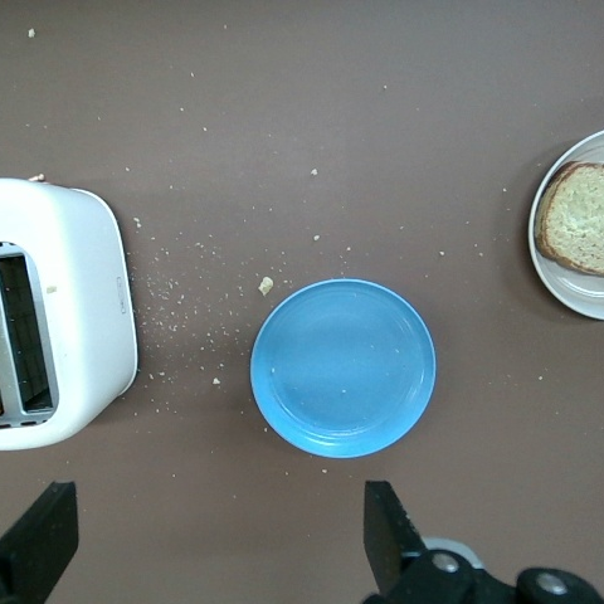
| TCP lateral offset to the blue plate located at x=342, y=370 (centimetres) | right 11 |
| the toaster located at x=40, y=246 distance (gripper tips) (centimetres) | 28 |
| fingertips to the blue plate located at x=342, y=370 along approach axis (centimetres) | 38 |
